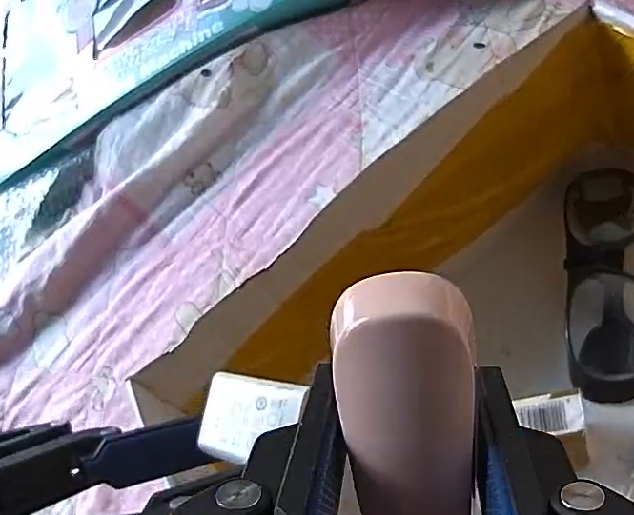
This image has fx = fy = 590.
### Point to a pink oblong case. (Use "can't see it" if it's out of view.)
column 404, row 410

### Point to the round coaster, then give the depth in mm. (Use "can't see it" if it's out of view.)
can't see it

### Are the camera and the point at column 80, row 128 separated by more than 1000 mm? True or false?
False.

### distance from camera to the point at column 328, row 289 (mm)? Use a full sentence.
The distance between the lens and the point at column 328, row 289 is 306 mm.

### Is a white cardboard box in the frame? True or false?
True.

